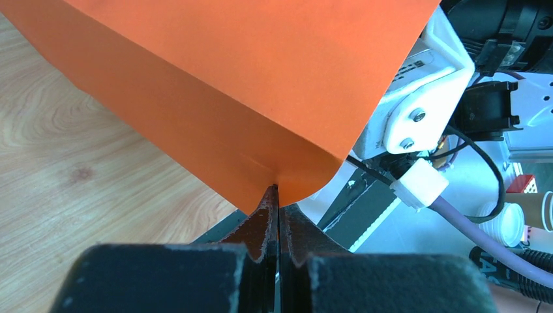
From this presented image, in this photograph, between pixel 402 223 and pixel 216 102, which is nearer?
pixel 216 102

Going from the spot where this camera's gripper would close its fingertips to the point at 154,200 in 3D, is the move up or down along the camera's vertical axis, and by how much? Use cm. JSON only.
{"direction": "down", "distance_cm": 2.5}

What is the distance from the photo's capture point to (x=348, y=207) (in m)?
0.423

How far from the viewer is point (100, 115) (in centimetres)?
26.2

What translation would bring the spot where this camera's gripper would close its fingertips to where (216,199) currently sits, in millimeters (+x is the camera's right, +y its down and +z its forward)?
(-72, 28, 171)

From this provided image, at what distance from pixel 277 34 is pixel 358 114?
0.037 m

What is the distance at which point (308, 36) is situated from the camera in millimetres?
88

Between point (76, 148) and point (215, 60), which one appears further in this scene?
point (76, 148)

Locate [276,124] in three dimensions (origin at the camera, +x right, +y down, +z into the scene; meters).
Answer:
(-0.002, -0.010, 0.084)

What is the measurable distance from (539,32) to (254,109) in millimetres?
154

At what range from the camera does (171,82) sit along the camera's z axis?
105mm

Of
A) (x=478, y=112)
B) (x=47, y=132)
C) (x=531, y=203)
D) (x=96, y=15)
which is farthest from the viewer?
(x=531, y=203)

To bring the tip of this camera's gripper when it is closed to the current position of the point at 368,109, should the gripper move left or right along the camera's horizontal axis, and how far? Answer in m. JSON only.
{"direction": "right", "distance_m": 0.026}

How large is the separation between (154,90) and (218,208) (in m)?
0.220

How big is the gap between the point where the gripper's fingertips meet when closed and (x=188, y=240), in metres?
0.196

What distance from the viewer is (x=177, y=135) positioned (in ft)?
0.484

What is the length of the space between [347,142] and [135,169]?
0.257 meters

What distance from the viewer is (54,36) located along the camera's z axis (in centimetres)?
14.8

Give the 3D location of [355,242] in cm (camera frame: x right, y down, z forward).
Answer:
(11.2, 12.6, 42.8)

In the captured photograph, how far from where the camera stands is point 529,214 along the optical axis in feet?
2.057

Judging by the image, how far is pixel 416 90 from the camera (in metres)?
0.113

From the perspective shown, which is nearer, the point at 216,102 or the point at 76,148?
the point at 216,102

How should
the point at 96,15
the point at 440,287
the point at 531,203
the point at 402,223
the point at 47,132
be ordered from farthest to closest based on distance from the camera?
the point at 531,203 > the point at 402,223 > the point at 47,132 > the point at 96,15 > the point at 440,287

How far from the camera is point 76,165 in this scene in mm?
252

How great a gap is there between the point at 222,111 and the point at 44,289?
0.265 m

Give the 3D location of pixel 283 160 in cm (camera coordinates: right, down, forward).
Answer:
(0.1, 0.1, 9.8)

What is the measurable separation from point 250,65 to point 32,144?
25.0 centimetres
